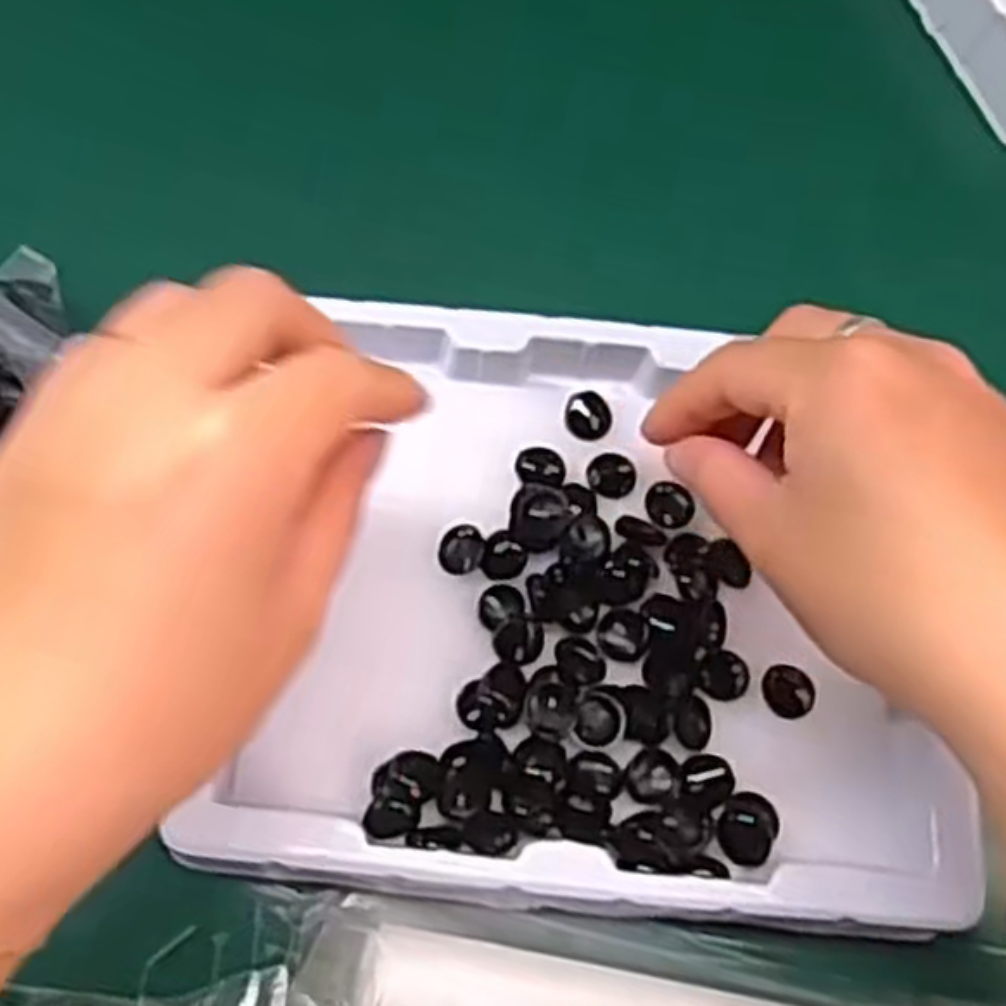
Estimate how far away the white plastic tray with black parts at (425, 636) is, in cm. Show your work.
Edges: (160, 832), (979, 832)
Physical size ≈ 24.4 cm
Apparent size = 979 − 160 = 819 px
Focal length ≈ 1180 px
Distance = focal length × physical size / apparent size = 1180 × 24.4 / 819 = 35.2 cm
